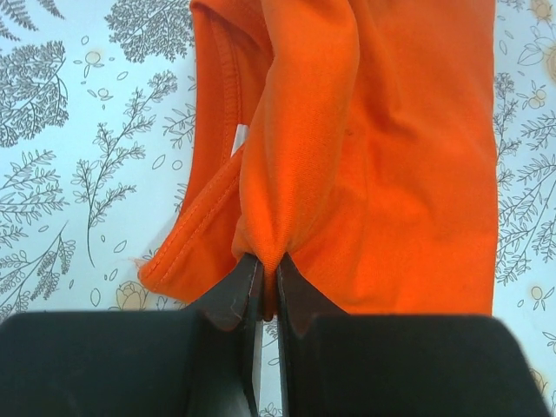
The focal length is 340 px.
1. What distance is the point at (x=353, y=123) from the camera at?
It's 18.9 cm away.
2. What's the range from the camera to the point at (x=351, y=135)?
About 18.6 cm from the camera.
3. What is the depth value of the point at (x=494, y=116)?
Its depth is about 24.7 cm.
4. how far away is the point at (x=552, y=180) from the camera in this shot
Its depth is about 24.2 cm.
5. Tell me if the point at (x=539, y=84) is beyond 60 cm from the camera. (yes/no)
no
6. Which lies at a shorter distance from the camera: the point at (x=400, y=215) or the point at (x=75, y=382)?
The point at (x=75, y=382).
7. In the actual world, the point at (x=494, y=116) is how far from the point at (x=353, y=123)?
13.3 cm
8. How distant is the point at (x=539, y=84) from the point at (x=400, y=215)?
Straight line: 17.6 cm.
